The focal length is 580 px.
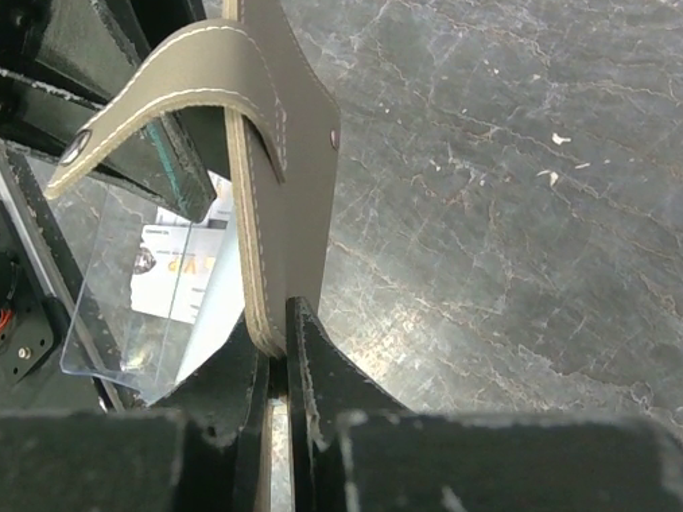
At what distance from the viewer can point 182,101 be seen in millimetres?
103

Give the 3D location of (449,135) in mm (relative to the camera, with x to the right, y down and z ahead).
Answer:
(72, -82, 400)

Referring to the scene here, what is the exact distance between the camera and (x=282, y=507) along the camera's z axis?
0.327 feet

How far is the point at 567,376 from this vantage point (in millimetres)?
341

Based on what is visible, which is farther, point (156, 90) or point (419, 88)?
point (419, 88)

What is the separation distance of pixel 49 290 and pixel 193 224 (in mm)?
175

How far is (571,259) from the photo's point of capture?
35.3 centimetres

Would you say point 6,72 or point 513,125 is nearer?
point 6,72

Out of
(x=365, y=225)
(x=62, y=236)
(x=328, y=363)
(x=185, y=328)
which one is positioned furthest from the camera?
(x=62, y=236)

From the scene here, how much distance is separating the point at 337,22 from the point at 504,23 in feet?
0.426

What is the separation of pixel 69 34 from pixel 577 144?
0.982ft

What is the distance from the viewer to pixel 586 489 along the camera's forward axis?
1.29 inches

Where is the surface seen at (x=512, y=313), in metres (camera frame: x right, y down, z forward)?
(0.101, 0.034, 0.360)

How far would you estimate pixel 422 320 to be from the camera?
1.248ft

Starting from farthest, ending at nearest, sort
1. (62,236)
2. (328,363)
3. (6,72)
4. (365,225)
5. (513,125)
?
(62,236) → (365,225) → (513,125) → (6,72) → (328,363)

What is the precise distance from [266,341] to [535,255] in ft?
0.937

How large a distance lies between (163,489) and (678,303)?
35.2 centimetres

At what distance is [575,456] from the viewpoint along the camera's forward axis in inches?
1.33

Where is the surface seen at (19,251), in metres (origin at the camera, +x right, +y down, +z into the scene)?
(-0.314, -0.004, 0.540)

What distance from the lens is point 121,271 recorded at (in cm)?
49.3

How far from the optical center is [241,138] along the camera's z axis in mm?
111

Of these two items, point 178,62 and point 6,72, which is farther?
point 6,72

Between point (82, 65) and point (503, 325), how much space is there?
277 mm
